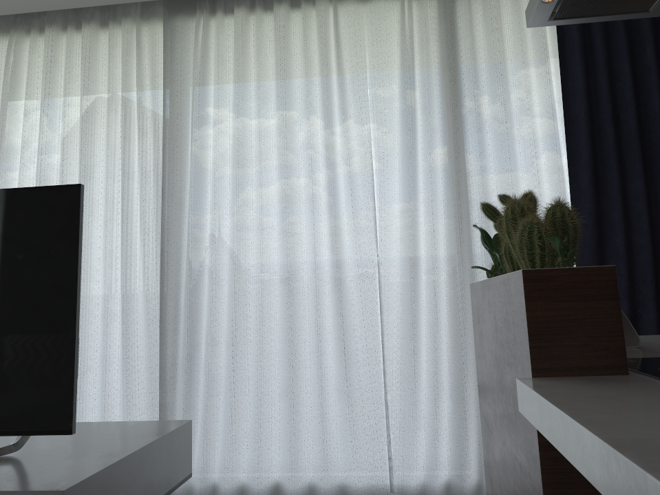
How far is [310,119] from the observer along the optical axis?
3.08 m

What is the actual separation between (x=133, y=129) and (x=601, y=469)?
3.04 metres

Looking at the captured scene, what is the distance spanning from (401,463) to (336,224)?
115cm

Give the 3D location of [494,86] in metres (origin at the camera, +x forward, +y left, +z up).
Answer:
(2.97, -0.82, 0.80)

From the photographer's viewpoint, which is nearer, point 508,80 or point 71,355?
point 71,355

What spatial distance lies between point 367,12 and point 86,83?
61.9 inches

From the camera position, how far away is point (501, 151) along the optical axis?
294cm

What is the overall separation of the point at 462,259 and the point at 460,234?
0.40 feet

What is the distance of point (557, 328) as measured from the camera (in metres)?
1.18

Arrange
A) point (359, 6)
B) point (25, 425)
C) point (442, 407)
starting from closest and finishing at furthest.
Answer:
1. point (25, 425)
2. point (442, 407)
3. point (359, 6)

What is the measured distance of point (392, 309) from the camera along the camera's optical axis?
9.78ft

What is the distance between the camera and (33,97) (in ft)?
11.0

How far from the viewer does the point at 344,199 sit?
3.06 metres

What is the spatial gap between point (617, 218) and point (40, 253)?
240 centimetres

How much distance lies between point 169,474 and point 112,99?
6.68 ft

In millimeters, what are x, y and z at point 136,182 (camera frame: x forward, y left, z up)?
(3243, 1033, 350)

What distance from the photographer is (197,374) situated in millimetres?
3076

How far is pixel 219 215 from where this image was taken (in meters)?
3.12

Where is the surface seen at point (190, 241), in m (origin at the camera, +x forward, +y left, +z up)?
(3.06, 0.70, 0.03)

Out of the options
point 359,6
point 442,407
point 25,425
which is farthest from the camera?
point 359,6

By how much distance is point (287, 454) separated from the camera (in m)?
2.95

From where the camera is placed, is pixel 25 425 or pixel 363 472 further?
pixel 363 472

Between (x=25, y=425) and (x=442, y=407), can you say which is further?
(x=442, y=407)
